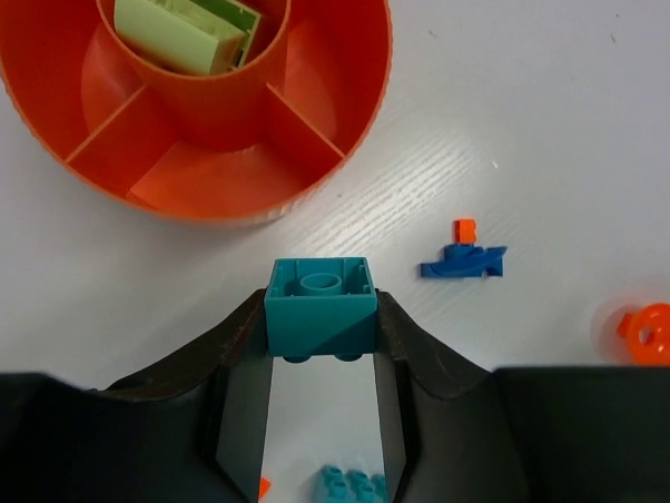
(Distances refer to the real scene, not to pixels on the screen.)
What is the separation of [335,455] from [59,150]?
216mm

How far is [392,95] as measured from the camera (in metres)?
0.274

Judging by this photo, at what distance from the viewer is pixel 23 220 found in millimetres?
241

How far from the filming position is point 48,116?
172mm

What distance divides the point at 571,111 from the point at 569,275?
4.42 inches

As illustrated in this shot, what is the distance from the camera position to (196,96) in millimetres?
156

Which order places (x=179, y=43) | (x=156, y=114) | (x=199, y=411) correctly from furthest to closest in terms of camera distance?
(x=156, y=114) > (x=179, y=43) > (x=199, y=411)

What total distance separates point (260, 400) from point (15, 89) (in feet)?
0.467

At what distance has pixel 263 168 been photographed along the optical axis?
9.23 inches

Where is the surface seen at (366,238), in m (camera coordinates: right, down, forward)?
(0.020, -0.008, 0.269)

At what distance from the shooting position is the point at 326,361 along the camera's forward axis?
26.4 centimetres

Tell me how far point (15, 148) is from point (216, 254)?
12.3 centimetres

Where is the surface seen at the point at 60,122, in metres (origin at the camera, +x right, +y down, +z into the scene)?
(-0.112, -0.053, 0.179)

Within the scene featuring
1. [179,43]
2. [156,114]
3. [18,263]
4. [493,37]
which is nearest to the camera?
[179,43]

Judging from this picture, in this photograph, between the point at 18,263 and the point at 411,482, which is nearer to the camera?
the point at 411,482

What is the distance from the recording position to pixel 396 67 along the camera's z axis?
0.275 m

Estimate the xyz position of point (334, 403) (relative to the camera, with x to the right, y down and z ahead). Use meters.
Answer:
(0.000, 0.092, 0.264)

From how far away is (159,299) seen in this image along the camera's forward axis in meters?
0.251

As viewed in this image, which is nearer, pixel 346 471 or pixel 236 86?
pixel 236 86

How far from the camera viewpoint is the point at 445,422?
0.047 metres

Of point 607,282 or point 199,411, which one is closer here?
point 199,411

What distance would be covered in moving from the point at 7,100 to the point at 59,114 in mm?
92

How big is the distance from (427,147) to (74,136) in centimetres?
19.4
